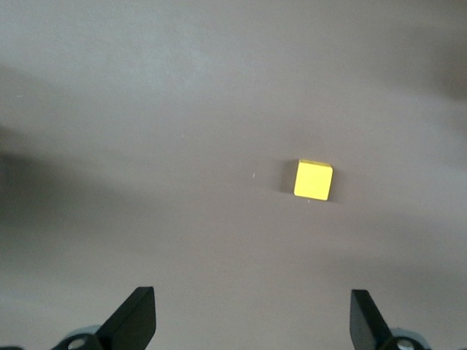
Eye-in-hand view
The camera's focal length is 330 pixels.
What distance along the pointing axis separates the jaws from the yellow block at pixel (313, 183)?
Around 326 millimeters to go.
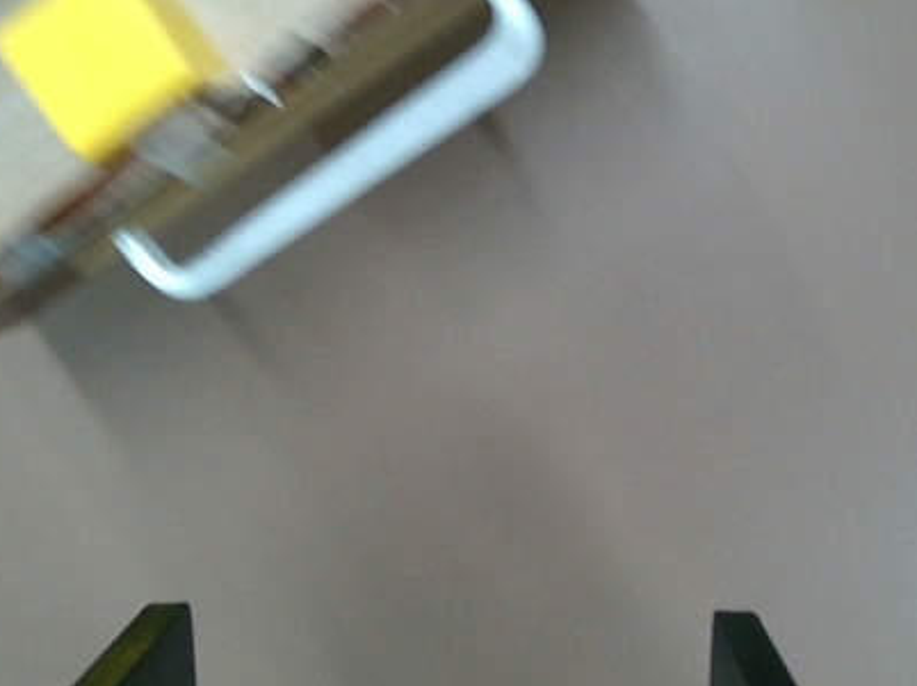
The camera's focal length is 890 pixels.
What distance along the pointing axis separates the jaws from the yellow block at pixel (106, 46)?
Around 141 millimeters to go.
